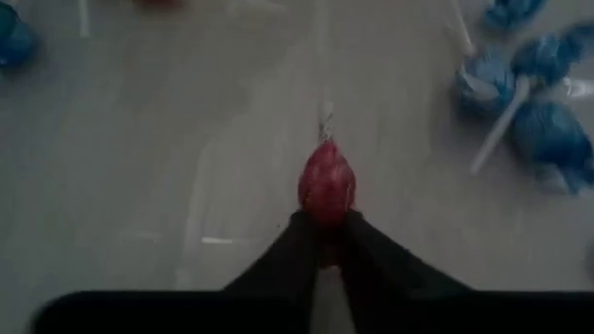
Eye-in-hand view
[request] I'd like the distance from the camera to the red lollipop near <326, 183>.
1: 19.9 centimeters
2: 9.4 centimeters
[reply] 2
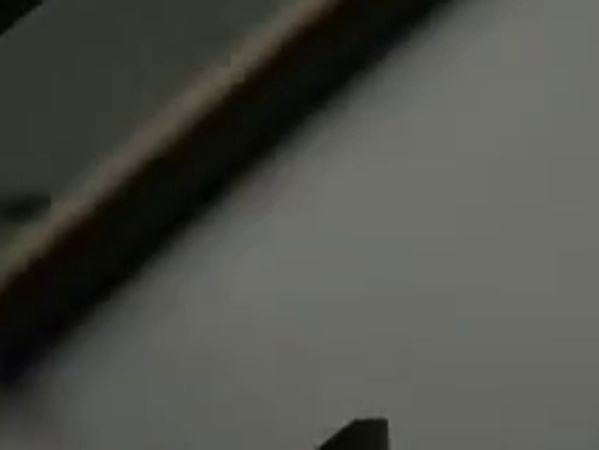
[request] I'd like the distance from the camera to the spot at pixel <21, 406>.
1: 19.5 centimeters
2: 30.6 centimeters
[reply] 2
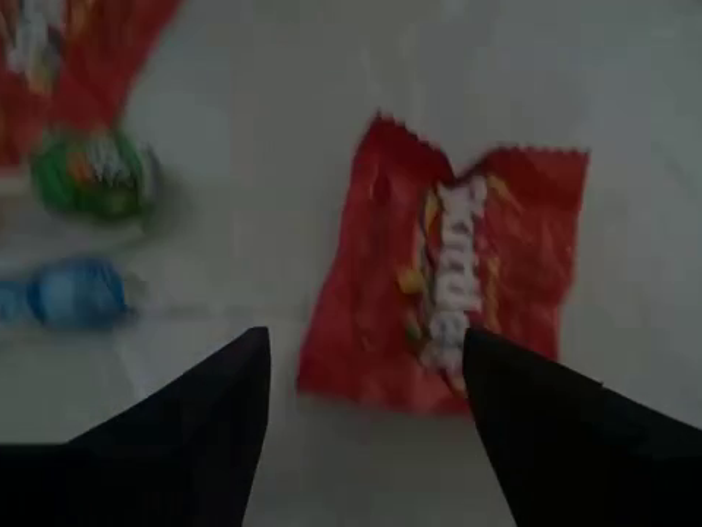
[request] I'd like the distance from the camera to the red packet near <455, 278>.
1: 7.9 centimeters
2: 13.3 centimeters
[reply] 2
